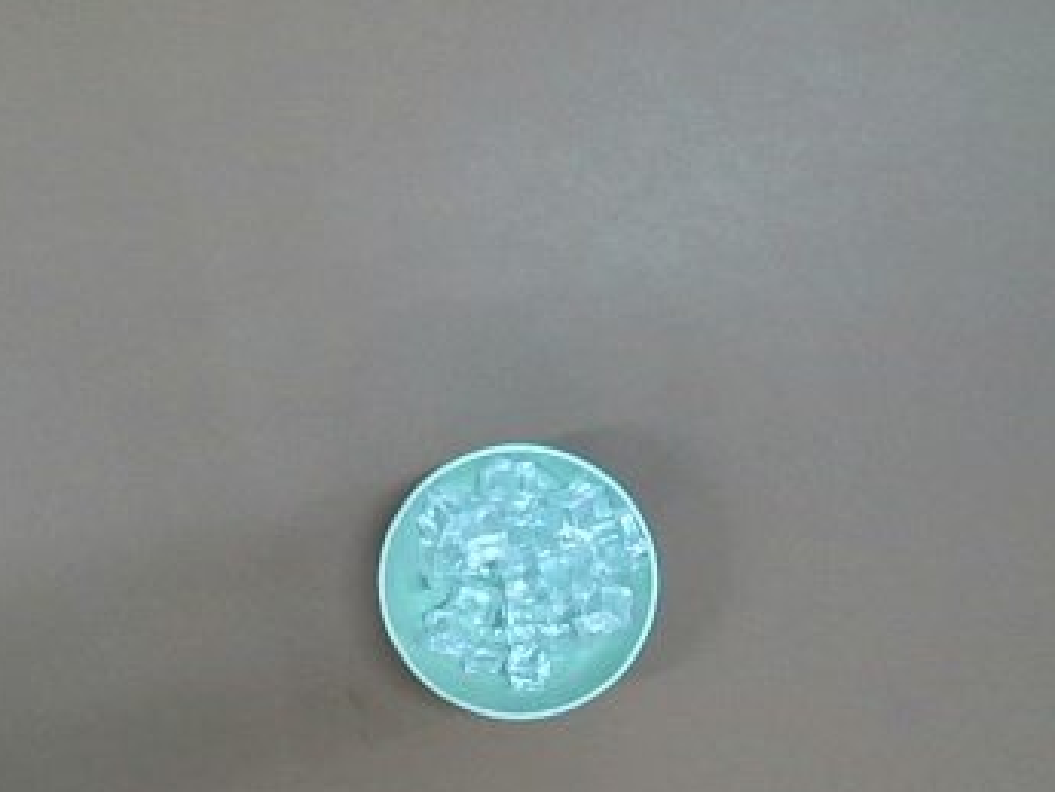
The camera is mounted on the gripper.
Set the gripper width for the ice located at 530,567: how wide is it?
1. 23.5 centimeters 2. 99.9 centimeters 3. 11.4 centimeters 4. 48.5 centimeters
3
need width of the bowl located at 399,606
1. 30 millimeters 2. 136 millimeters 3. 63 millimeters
2
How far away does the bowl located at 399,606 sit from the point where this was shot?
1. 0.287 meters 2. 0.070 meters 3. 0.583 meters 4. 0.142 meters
3
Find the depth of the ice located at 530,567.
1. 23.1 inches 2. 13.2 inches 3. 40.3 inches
1
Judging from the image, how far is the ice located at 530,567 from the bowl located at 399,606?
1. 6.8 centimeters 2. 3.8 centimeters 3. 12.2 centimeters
1
